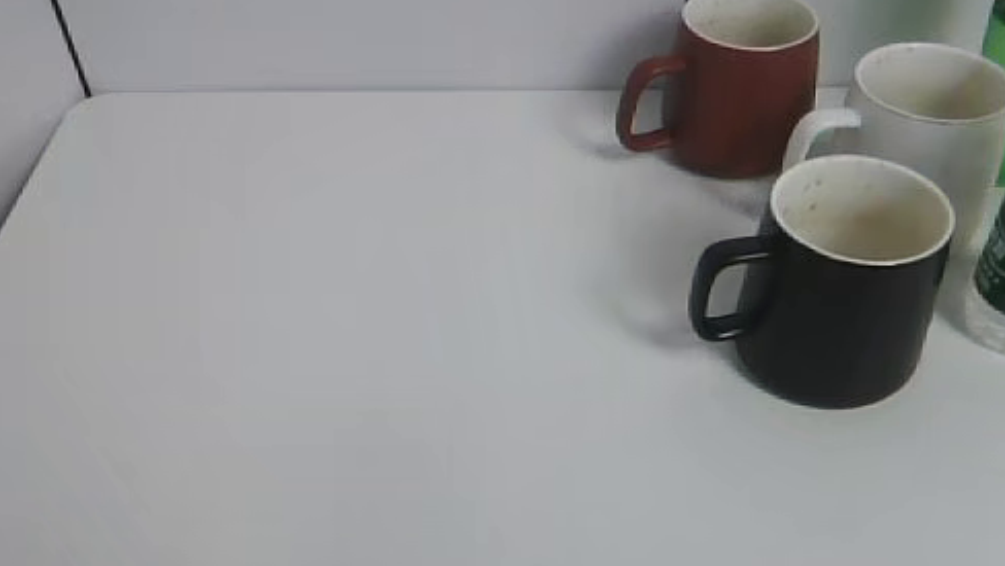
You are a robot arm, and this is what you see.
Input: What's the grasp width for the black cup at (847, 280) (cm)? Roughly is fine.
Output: approx. 10 cm
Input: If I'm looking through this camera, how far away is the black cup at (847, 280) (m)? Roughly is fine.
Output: approx. 0.43 m
